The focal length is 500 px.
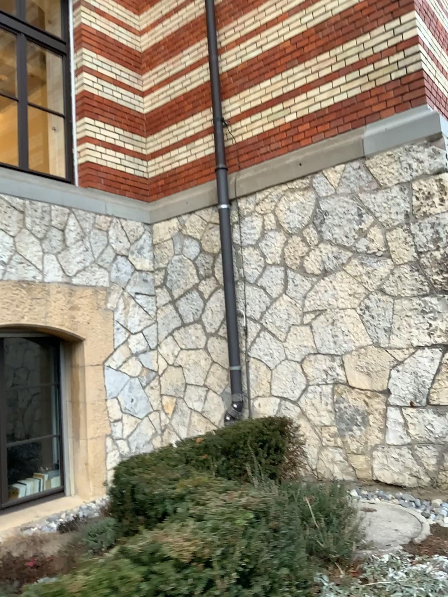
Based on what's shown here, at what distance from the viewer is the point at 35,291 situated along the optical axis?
4512 mm

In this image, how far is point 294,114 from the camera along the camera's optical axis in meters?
4.69

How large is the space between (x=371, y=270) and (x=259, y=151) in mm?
1723

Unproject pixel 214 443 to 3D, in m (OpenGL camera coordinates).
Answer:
(-0.05, -0.95, -3.14)

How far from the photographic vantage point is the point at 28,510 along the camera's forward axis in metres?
4.38

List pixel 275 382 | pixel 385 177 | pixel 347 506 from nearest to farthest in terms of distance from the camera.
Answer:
pixel 347 506
pixel 385 177
pixel 275 382

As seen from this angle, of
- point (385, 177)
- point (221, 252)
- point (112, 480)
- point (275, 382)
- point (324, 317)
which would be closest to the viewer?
point (112, 480)

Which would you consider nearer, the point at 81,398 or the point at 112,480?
the point at 112,480

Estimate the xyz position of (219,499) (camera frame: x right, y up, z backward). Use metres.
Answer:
(-0.01, -0.77, -1.85)

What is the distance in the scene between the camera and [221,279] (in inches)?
192

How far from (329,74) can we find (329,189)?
107 cm

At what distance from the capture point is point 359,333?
4.07 m

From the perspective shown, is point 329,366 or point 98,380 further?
point 98,380

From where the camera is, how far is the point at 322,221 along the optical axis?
434 cm

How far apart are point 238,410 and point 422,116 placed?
306 cm

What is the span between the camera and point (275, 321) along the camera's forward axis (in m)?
4.61

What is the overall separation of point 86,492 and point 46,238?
247 centimetres

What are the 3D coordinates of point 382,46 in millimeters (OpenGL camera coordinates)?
(1335, 2052, -4164)

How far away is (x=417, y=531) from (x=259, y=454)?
3.58 ft

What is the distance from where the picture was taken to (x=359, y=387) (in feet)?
13.2

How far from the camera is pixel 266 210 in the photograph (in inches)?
186

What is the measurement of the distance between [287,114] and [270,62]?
0.58 metres
